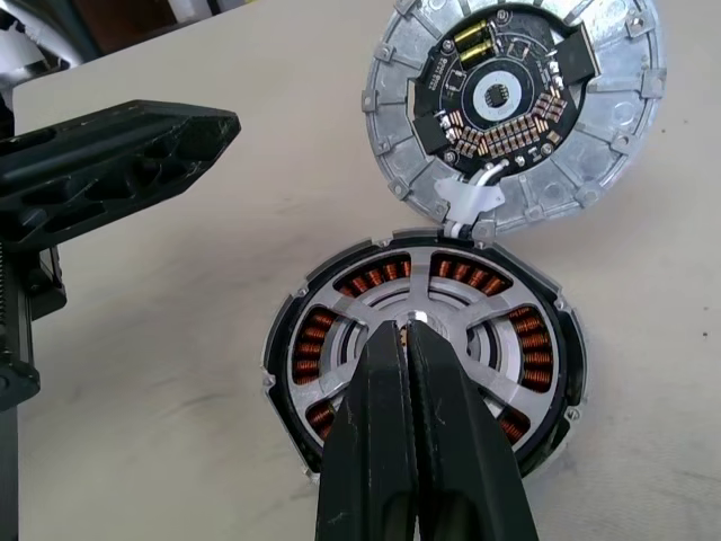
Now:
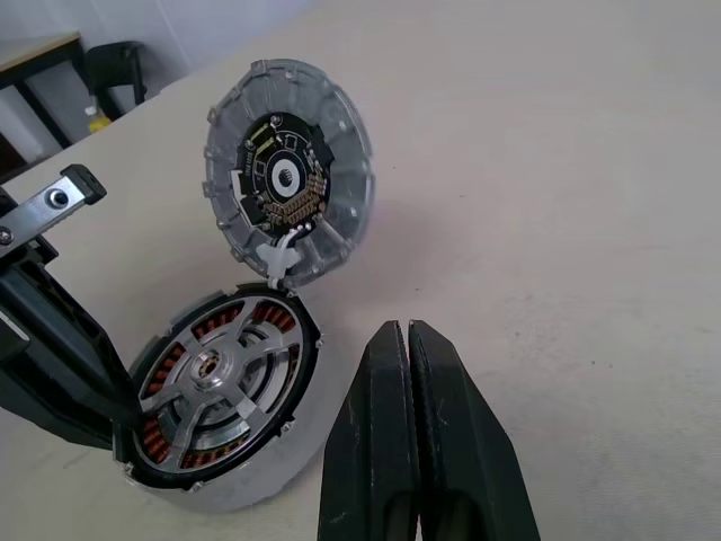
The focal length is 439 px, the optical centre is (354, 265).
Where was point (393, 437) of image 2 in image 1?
on the gripper
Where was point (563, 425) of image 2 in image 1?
out of view
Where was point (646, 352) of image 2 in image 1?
out of view
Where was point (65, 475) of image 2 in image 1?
[176, 422]
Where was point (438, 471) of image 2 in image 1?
on the gripper
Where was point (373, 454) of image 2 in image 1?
on the gripper
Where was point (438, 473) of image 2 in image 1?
on the gripper
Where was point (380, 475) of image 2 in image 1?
on the gripper
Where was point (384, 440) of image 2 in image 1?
on the gripper
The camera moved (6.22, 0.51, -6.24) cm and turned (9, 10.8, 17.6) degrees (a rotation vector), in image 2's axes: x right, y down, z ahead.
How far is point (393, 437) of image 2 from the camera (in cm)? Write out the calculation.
Same point in image 1: it moves with the camera, so can't triangulate
Estimated depth: about 6.5 cm
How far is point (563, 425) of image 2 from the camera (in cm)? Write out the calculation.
Same point in image 1: out of view, so can't triangulate
Estimated depth: about 14.5 cm
